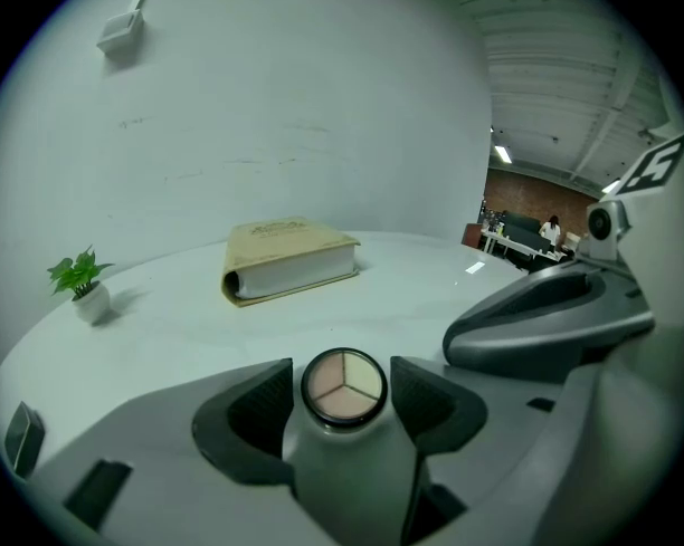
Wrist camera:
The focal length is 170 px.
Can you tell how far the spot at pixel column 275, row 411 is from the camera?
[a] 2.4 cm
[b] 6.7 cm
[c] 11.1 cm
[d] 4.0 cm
b
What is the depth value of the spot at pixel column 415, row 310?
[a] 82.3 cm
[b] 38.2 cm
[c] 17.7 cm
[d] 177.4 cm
c
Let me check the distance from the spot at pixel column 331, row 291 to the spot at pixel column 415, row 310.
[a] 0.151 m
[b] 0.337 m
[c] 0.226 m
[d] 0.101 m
d
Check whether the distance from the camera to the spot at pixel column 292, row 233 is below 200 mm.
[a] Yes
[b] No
b
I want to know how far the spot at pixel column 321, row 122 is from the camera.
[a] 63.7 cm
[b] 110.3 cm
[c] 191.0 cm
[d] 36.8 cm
d
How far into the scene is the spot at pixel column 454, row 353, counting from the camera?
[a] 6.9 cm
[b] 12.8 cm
a
